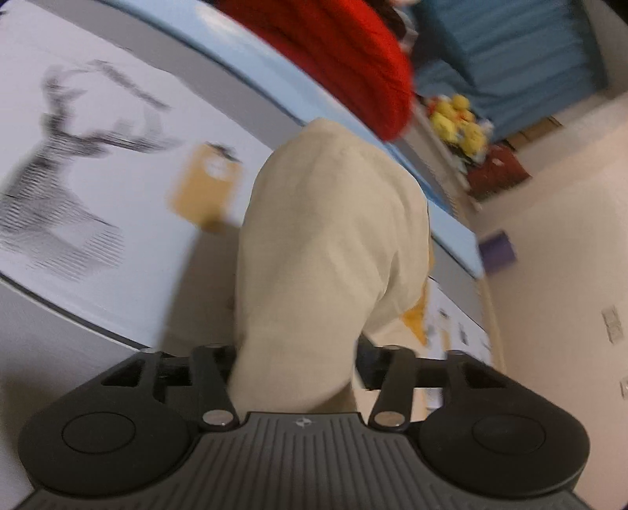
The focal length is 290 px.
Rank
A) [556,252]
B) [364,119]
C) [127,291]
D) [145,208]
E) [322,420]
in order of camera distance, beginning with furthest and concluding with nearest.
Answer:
[556,252] > [364,119] > [145,208] > [127,291] > [322,420]

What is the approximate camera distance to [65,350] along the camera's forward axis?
5.45 inches

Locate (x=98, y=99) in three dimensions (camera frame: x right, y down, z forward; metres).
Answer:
(-0.217, -0.168, 0.215)

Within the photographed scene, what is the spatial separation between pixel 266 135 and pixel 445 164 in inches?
45.05

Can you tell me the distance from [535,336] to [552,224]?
0.610m

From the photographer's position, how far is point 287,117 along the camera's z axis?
0.480m

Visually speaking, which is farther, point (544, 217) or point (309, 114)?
point (544, 217)

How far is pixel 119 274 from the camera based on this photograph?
0.190 m

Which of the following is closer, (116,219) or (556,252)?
(116,219)

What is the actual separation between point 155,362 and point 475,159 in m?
1.654

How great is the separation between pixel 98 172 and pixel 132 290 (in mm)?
111

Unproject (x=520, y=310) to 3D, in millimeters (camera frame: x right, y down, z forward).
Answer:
(1091, 257, 1182)

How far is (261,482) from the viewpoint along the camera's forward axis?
0.134 ft

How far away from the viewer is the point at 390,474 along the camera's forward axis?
0.139ft

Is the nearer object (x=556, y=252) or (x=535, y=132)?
(x=556, y=252)

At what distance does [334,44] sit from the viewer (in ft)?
1.532

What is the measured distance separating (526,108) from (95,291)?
2.384 meters

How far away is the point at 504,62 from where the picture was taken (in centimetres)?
123.6

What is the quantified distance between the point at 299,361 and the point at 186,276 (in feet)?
0.558

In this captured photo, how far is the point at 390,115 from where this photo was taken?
1.991 ft

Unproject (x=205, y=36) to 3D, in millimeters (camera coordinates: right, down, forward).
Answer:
(-164, -364, 354)

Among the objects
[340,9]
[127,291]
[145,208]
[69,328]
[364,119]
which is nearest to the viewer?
[69,328]

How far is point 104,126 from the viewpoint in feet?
0.704
